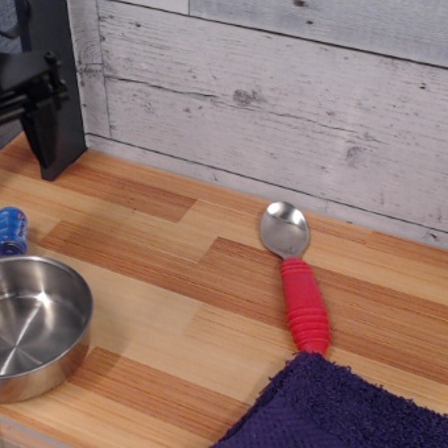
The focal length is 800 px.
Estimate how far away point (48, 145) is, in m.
0.473
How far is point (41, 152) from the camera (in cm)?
47.5
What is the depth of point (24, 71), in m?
0.439
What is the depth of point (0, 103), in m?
0.452
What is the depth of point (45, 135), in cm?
46.5
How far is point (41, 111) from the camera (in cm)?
45.0
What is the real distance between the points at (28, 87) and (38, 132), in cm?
2.6
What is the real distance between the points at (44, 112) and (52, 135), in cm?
1.9
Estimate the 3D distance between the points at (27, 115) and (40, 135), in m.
0.015
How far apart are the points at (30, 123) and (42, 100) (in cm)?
2.0
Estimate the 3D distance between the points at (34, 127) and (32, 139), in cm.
3.1
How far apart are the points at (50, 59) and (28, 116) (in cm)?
3.4
